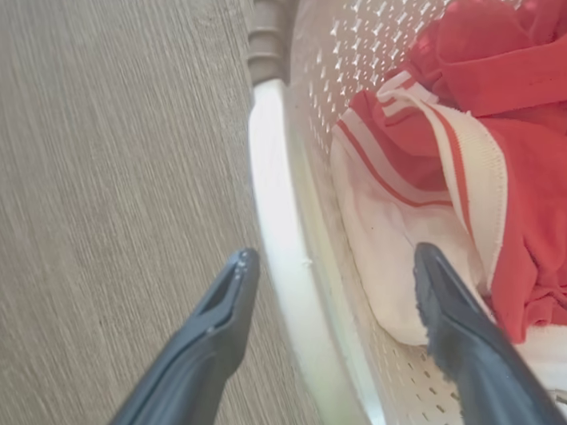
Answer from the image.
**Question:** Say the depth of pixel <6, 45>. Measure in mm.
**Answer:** That's 307 mm.

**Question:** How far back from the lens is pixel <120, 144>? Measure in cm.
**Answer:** Its depth is about 29.4 cm.

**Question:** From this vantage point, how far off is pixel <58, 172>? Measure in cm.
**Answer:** About 29.8 cm from the camera.

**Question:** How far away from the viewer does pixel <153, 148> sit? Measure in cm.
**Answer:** Maybe 29.1 cm.

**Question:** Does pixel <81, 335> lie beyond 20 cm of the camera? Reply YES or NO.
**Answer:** YES

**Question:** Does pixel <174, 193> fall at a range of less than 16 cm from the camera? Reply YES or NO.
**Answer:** NO

